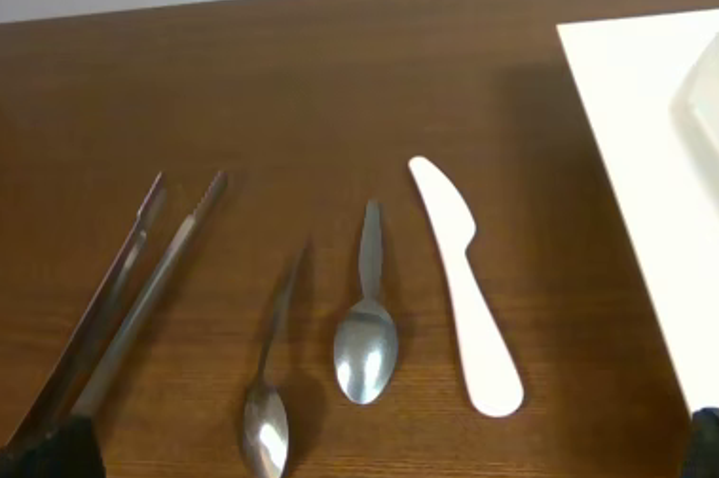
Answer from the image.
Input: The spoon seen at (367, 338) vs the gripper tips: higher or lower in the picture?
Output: higher
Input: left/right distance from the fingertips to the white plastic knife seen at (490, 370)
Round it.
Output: right: 4 cm
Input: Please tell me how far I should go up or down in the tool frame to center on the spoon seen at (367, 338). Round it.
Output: down: 9 cm
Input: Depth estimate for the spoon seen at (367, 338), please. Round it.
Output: 27 cm
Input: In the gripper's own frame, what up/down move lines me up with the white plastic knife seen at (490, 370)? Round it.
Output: down: 10 cm
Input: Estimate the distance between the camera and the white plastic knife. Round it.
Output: 26 cm
